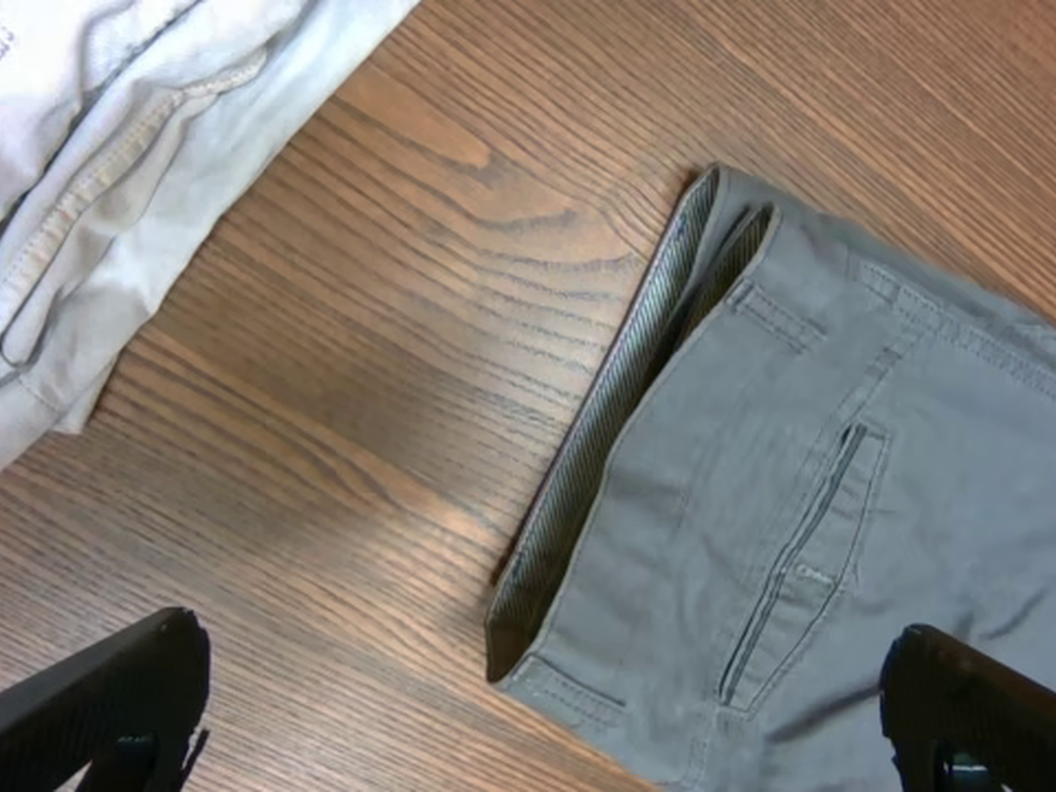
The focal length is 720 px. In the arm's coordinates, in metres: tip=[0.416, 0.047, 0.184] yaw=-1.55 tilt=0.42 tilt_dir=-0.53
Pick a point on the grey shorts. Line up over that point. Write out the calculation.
Grey shorts: at (863, 460)
Spot straight below the gripper: (435, 435)
Error right in the image ≈ 0.191 m
Error up in the image ≈ -0.015 m
Image right, in the arm's axes = (cos(yaw), sin(yaw)) = (cos(-1.55), sin(-1.55)) = (0.021, -1.000)
Image up, in the arm's axes = (-sin(yaw), cos(yaw)) = (1.000, 0.021)
Move = error right × image right + error up × image up = 0.191 × (0.021, -1.000) + (-0.015) × (1.000, 0.021) = (-0.011, -0.191) m
Goal = tip + move = (0.416, 0.047) + (-0.011, -0.191) = (0.405, -0.144) m
Distance to move = √((-0.011)² + (-0.191)²) = 0.191 m
Already lined up (within 0.02 m)? 0.191 ≥ 0.02, so no
